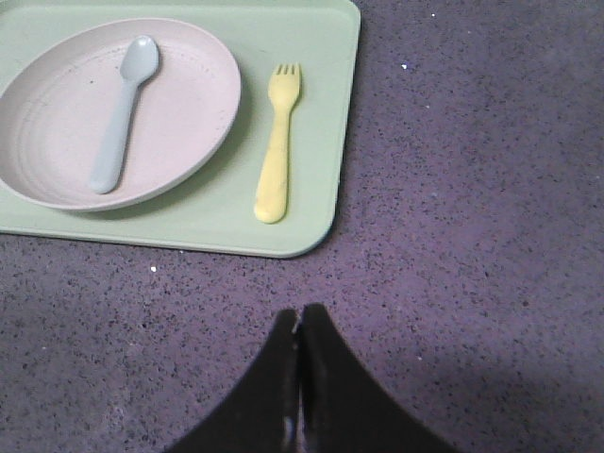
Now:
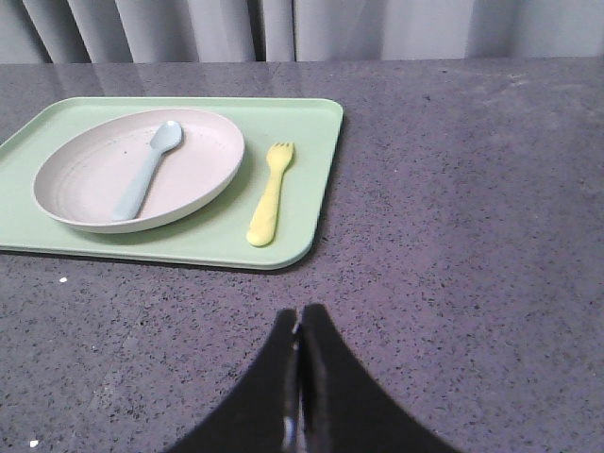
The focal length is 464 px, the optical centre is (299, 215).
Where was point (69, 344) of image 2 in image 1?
[66, 353]
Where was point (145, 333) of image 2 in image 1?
[150, 338]
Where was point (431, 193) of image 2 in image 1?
[471, 141]
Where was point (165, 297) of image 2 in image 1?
[167, 291]
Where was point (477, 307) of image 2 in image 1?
[525, 303]
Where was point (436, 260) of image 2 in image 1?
[478, 238]
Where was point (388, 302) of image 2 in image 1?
[424, 297]
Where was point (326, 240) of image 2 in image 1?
[347, 210]
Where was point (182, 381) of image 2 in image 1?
[198, 400]
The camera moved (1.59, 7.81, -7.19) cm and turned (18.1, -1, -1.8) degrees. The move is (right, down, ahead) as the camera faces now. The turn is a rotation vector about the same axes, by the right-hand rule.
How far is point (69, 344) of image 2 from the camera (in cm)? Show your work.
Match in image 1: (66, 353)
Lens distortion: small
Without the rotation = (66, 353) rotated by (-18.1, 1, 1.8) degrees = (32, 524)
Shift in y = 524 − 344 = 180 px
Pixels from centre = 524 − 215 = 309 px
Depth = (focal length × move down − pixels from centre × move ahead) ÷ shift = (464 × 7.81 − 309 × (-7.19)) ÷ 180 = (3623.84 − (-2221.71)) ÷ 180 = 5845.55 ÷ 180 = 32.5 cm
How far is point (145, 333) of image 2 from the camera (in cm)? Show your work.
Match in image 1: (150, 338)
Lens distortion: small
Without the rotation = (150, 338) rotated by (-18.1, 1, 1.8) degrees = (131, 509)
Shift in y = 509 − 333 = 176 px
Pixels from centre = 509 − 215 = 294 px
Depth = (focal length × move down − pixels from centre × move ahead) ÷ shift = (464 × 7.81 − 294 × (-7.19)) ÷ 176 = (3623.84 − (-2113.86)) ÷ 176 = 5737.7 ÷ 176 = 32.6 cm
